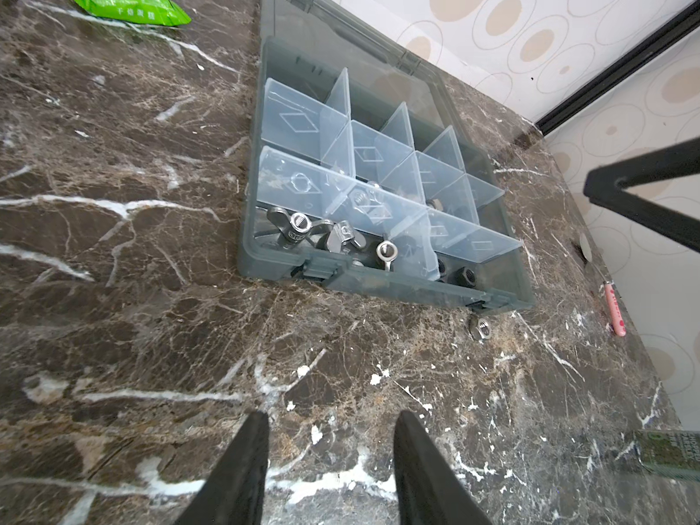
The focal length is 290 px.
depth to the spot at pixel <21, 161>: 16.3 centimetres
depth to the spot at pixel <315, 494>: 18.6 centimetres
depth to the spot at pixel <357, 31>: 43.2 centimetres
